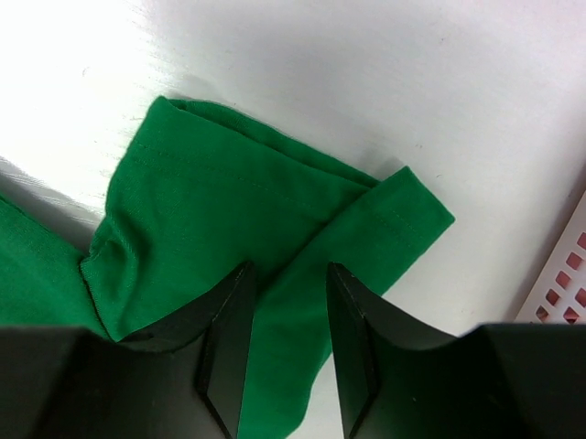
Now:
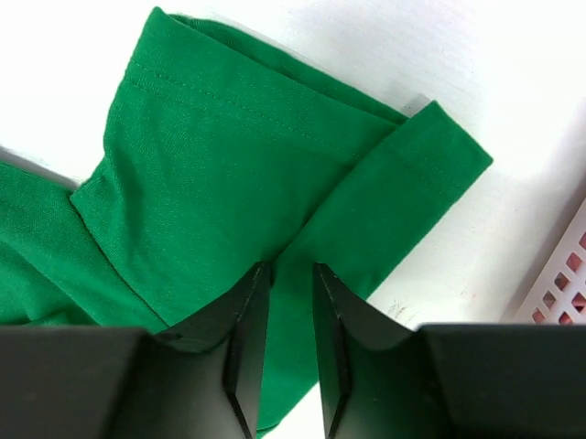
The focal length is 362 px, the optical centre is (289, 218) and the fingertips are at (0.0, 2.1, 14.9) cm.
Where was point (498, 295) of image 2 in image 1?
[493, 312]
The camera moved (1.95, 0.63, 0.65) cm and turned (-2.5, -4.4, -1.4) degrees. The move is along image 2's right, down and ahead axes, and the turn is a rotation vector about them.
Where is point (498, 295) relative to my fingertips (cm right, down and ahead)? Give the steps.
Same point in image 1: (493, 312)
Lens distortion: small
Corrected for the turn = (493, 312) rotated by (2.5, 4.4, 1.4) degrees = (527, 305)
Parallax in x = 527 - 498 = 29 px
Pixels from centre = 527 - 289 = 238 px
Depth = (focal length * move right - pixels from centre * move ahead) / parallax = (362 * 1.95 - 238 * 0.65) / 29 = (705.9 - 154.7) / 29 = 551.2 / 29 = 19.0 cm
Right of the camera = (x - centre x) * depth / focal length = (498 - 289) * 19.0 / 362 = 11.0 cm
Down from the camera = (y - centre y) * depth / focal length = (295 - 218) * 19.0 / 362 = 4.0 cm
Offset = (right, down, depth) - fingertips = (11.0, 4.0, 19.0) - (0.0, 2.1, 14.9) = (11.0, 1.9, 4.1) cm
Between the fingers? no
